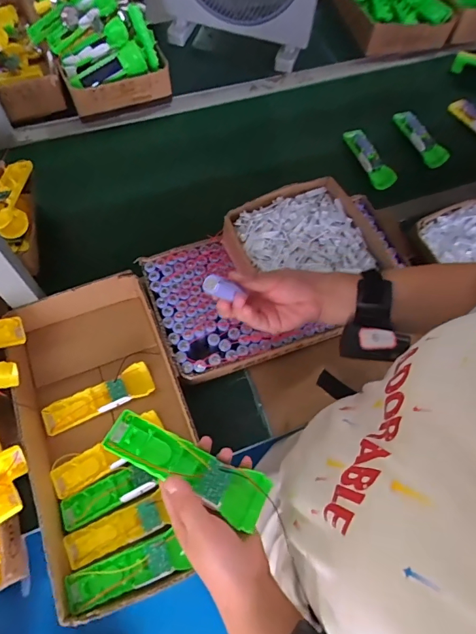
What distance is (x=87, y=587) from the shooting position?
499 mm

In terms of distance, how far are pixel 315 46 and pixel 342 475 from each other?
0.985 m

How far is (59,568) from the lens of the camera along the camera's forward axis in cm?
50.3

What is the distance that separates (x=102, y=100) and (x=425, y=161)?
27.12 inches

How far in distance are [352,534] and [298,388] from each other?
40.4 cm

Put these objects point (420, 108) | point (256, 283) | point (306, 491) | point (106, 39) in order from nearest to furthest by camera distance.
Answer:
point (306, 491) → point (256, 283) → point (106, 39) → point (420, 108)

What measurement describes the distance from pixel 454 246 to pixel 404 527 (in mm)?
634

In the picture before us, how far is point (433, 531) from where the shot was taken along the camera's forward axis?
21.7cm

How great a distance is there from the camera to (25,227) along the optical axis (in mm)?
654

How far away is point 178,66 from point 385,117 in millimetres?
552

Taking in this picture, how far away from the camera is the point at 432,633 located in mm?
195

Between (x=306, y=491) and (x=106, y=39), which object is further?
(x=106, y=39)

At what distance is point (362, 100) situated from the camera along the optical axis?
39.38 inches

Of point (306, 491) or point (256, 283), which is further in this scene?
point (256, 283)

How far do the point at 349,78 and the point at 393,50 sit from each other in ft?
0.367

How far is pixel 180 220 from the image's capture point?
1081 millimetres

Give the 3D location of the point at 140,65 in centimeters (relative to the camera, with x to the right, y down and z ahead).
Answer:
(-20.1, -52.2, 85.8)

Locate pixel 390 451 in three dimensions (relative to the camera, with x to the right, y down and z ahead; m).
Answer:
(0.104, 0.092, 0.282)

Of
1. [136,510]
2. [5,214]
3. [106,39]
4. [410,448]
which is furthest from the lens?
[106,39]

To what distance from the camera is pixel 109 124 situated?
35.46 inches

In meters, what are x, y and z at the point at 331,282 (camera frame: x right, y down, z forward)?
(0.104, -0.038, 0.460)

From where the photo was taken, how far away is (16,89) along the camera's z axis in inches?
32.30

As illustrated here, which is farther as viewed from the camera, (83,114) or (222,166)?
(222,166)
